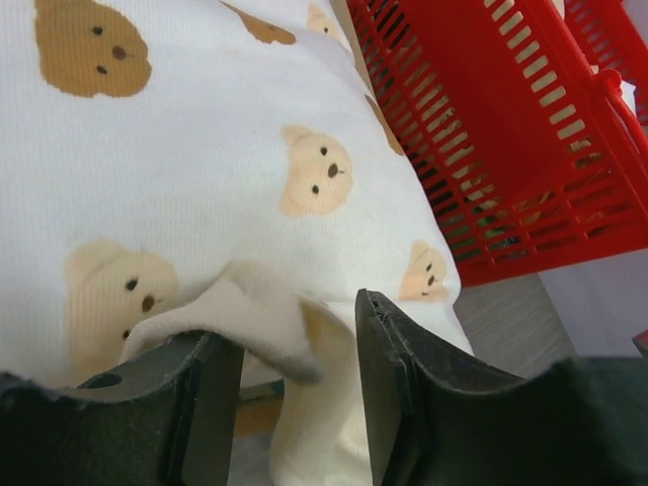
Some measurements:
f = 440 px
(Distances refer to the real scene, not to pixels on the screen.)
Tell me the distance between pixel (397, 27) and pixel (279, 112). Reply in plain English.
=> Going straight from pixel (397, 27) to pixel (279, 112) covers 393 mm.
What is the distance between the camera and pixel (301, 67)? Reply in plain English.
=> From the viewpoint of this photo, pixel (301, 67) is 185 mm away.
Estimate the distance from the camera to pixel (397, 27). Reply in plain English.
=> The depth of pixel (397, 27) is 493 mm.
Checking: how far is pixel (279, 112) from my camera right now? Reply in plain English.
=> The z-distance from the camera to pixel (279, 112) is 166 mm.
How far away from the viewer does pixel (408, 145) sit? Reply in plain English.
=> Pixel (408, 145) has a depth from the camera of 529 mm.
